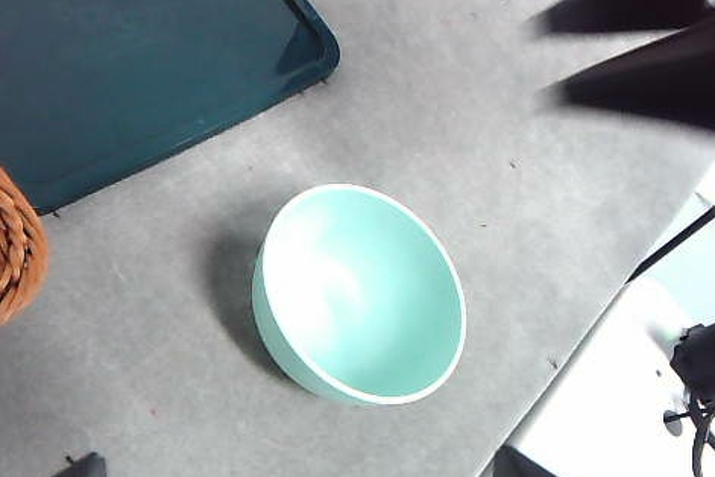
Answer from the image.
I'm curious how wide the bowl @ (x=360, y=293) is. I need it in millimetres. Around 116 mm, I'd say.
